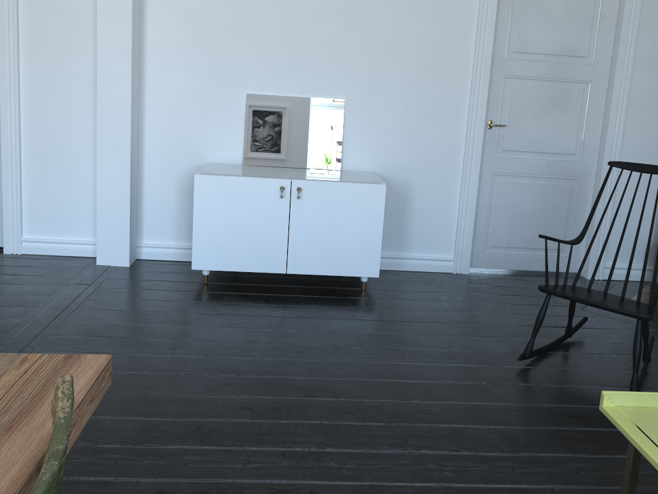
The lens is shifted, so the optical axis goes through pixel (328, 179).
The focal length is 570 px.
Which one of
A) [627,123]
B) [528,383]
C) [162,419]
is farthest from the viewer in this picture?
[627,123]

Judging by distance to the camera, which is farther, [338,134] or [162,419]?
[338,134]

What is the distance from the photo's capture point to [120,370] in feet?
8.28

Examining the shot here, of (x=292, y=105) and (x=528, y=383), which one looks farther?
(x=292, y=105)

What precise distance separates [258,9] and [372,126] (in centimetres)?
114

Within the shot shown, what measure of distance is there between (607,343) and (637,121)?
1.85 metres

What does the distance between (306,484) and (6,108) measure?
130 inches

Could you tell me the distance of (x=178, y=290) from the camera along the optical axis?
355cm

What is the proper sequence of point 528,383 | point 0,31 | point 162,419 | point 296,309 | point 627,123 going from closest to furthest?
point 162,419 < point 528,383 < point 296,309 < point 0,31 < point 627,123

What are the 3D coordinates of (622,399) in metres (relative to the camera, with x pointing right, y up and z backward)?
(4.73, -3.54, -9.12)

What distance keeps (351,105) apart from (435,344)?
1793 millimetres

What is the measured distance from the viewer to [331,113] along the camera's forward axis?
4032mm

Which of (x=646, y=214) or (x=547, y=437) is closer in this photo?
(x=547, y=437)

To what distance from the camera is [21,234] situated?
4.04 m

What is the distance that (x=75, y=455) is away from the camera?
1943 millimetres

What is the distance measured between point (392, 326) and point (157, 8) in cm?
260

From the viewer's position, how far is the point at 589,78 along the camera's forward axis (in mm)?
4171

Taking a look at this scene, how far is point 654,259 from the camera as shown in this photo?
4188mm

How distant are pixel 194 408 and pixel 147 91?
239 centimetres

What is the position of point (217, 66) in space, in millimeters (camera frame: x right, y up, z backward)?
(-778, 787, -3950)

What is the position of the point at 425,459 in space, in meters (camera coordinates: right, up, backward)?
(0.35, -1.01, -2.04)

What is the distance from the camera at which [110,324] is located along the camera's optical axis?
299 cm

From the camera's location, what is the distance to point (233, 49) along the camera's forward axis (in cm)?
394
